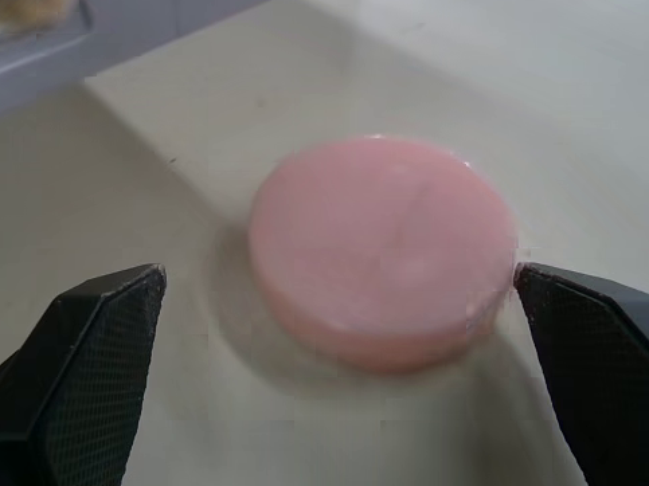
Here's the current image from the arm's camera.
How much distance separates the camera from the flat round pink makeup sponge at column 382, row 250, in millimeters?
The depth is 99 mm.
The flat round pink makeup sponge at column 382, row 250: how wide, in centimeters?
I'd estimate 5.0 cm.
